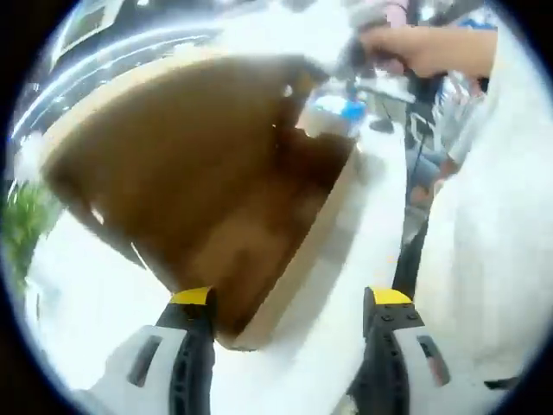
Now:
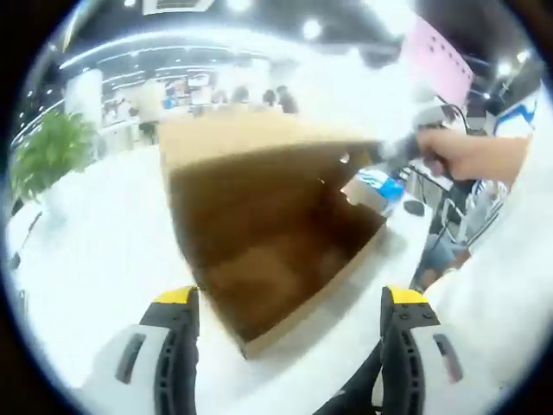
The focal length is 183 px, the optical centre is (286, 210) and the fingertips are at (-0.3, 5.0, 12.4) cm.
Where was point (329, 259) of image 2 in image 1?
[310, 206]
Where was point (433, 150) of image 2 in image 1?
[383, 50]
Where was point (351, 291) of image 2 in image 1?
[342, 237]
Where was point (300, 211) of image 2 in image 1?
[261, 165]
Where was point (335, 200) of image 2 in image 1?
[294, 139]
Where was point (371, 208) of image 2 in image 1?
[336, 134]
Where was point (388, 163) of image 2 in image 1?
[336, 78]
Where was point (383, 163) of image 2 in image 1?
[330, 80]
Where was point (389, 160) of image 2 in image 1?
[335, 73]
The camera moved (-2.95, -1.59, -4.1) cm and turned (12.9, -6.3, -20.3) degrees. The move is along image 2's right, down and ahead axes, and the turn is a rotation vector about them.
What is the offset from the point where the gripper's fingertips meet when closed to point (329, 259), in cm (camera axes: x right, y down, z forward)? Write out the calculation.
In image 1: (310, 206)
Lens distortion: too large to triangulate
Depth by eye: about 31.7 cm
Right of the camera: about 7.8 cm
Down from the camera: about 8.9 cm
From the fingertips = (right, down, depth) - fingertips = (7.8, 8.9, 31.7) - (-0.3, 5.0, 12.4) = (8.1, 3.9, 19.3) cm
Between the fingers? no
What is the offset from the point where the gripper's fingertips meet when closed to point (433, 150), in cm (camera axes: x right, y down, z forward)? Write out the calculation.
In image 1: (383, 50)
Lens distortion: too large to triangulate
Depth by eye: about 18.3 cm
Right of the camera: about 20.4 cm
Down from the camera: about -8.3 cm
From the fingertips = (right, down, depth) - fingertips = (20.4, -8.3, 18.3) - (-0.3, 5.0, 12.4) = (20.7, -13.3, 5.9) cm
Between the fingers? no
